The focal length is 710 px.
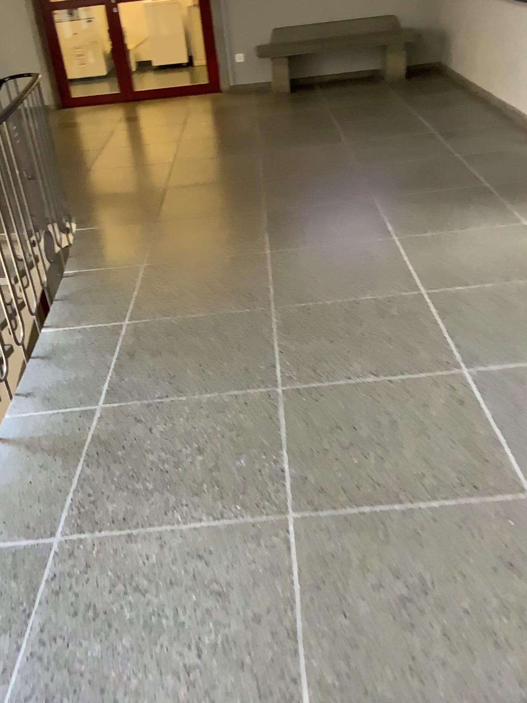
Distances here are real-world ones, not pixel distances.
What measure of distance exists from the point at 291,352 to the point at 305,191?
201cm

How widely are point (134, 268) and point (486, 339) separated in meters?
1.90

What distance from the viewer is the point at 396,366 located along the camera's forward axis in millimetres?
2724

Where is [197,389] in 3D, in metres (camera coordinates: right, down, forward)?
(-0.25, 0.15, 2.74)

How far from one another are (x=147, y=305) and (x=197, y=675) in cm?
201

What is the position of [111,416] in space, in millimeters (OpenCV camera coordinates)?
(-564, 239, 2638)

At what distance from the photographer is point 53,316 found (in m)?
3.39

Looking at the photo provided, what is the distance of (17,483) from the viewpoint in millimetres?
2341

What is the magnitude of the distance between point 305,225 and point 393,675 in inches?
112

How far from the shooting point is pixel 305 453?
7.67 ft

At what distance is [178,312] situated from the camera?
331 centimetres

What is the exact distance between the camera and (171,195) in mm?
4816

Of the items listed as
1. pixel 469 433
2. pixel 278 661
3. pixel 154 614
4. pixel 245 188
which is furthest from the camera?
pixel 245 188

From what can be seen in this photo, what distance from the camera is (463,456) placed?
88.0 inches

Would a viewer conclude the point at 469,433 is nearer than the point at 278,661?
No

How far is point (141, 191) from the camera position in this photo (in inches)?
194

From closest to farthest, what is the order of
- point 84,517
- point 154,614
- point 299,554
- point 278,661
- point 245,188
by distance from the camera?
point 278,661, point 154,614, point 299,554, point 84,517, point 245,188

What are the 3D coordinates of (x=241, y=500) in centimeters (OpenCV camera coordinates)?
(-7, 45, 218)

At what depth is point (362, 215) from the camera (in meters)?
4.13

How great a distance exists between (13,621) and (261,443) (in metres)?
0.93

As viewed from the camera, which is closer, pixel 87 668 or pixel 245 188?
pixel 87 668

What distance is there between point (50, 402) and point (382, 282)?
5.25ft

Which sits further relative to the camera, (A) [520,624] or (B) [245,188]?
(B) [245,188]
